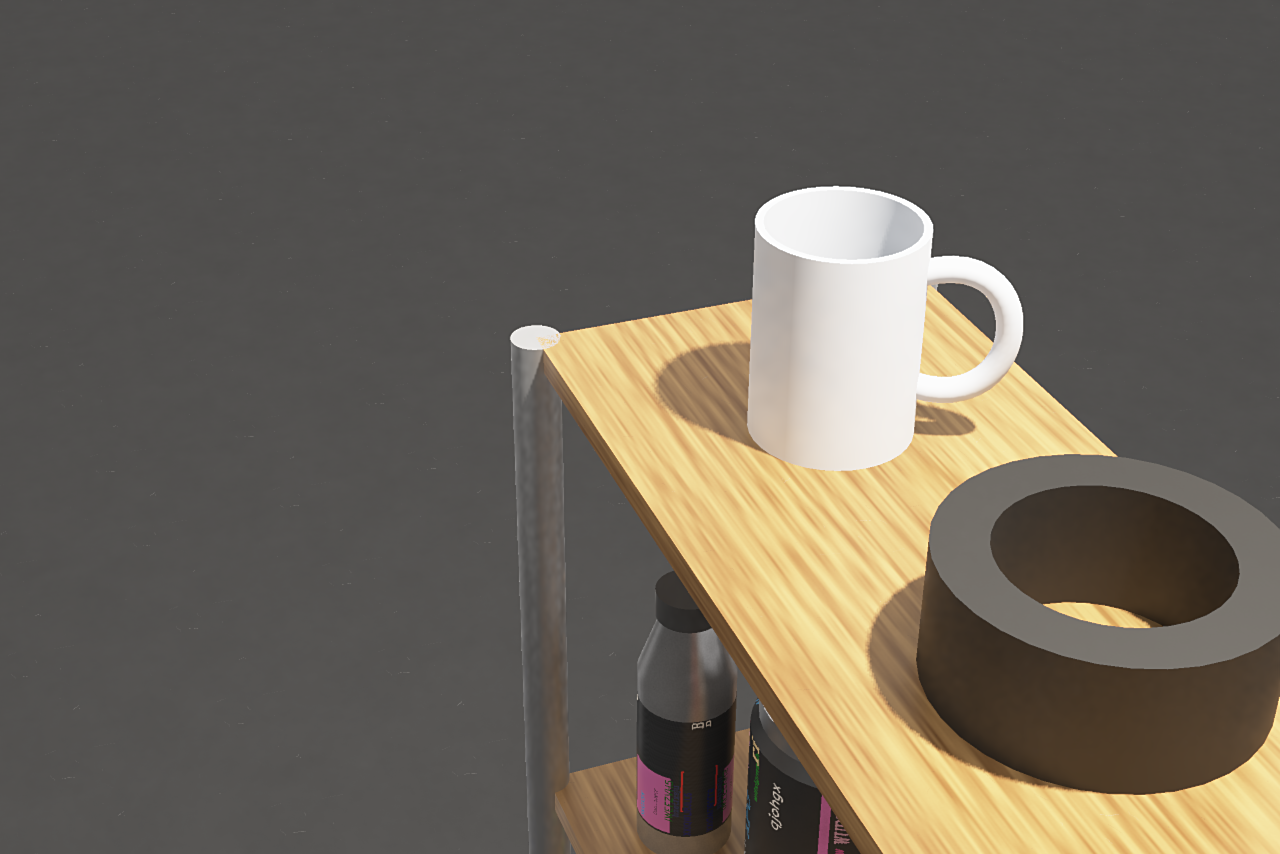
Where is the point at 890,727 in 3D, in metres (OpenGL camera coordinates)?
(0.078, -0.094, -0.590)

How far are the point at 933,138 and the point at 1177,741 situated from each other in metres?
2.422

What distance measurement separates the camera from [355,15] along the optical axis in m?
3.356

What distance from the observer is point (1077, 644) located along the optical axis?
54.9 cm

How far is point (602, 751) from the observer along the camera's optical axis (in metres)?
1.708

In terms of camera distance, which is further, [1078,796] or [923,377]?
[923,377]

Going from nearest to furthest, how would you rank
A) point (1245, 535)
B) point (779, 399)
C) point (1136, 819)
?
point (1136, 819), point (1245, 535), point (779, 399)

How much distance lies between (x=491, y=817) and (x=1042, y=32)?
212.4cm

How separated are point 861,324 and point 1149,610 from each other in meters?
0.142

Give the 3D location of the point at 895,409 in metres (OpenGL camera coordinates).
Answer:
(0.096, 0.007, -0.709)

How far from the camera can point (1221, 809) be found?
560mm

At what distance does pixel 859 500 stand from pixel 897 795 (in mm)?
157

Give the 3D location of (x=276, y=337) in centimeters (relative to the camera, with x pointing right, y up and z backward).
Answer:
(-45.3, 11.2, -235.7)

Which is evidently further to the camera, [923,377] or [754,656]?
[923,377]

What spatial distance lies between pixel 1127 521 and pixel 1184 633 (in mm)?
77

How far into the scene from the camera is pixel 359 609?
6.184 ft

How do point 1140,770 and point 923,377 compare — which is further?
point 923,377

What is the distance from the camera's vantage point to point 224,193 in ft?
8.917

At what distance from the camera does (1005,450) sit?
2.387 ft

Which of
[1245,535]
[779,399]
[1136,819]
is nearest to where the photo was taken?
[1136,819]

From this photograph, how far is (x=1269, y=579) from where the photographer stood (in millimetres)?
576

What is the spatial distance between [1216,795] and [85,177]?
2.454 meters

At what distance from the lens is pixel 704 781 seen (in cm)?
86.2
